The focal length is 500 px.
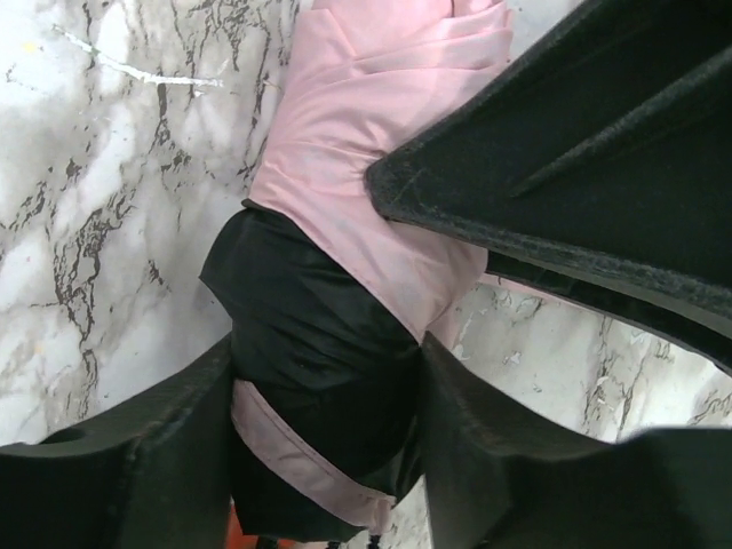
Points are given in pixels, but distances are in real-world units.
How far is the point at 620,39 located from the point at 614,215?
0.033 metres

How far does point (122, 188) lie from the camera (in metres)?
0.141

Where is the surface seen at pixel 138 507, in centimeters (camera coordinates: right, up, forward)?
(-3.3, -3.4, 7.0)

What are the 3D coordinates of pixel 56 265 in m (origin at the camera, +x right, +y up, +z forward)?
(-0.088, 0.002, 0.138)

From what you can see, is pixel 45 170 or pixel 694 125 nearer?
pixel 694 125

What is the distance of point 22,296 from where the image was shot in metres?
0.136

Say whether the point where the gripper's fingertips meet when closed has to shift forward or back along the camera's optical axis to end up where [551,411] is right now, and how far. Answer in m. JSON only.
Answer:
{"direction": "forward", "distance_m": 0.062}

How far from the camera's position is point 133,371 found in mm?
149

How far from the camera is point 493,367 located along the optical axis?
0.197 meters

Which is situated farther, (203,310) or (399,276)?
(203,310)

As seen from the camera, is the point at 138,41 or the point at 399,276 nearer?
the point at 399,276

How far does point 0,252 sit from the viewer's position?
0.434 ft

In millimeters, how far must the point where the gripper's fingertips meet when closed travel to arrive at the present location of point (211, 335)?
39

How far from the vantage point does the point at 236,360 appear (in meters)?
0.123

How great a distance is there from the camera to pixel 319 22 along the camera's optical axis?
0.425 feet

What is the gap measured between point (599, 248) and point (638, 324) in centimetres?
4.0

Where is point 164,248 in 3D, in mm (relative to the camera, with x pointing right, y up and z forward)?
(-61, 8, 147)

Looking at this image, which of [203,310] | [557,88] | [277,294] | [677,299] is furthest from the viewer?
[203,310]

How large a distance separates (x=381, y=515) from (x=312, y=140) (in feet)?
0.318

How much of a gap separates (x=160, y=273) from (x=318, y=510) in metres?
0.082

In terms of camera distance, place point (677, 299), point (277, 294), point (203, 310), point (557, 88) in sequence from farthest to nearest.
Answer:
point (203, 310) → point (277, 294) → point (557, 88) → point (677, 299)

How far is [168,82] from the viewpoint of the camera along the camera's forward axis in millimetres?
141

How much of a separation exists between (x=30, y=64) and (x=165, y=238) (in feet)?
0.185

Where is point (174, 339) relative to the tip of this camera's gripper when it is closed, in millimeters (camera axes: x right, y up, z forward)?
(-49, 0, 3)

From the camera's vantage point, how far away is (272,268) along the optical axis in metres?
0.118

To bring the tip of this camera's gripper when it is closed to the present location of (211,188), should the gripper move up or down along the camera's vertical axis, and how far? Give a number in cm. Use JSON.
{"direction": "up", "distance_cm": 4.7}
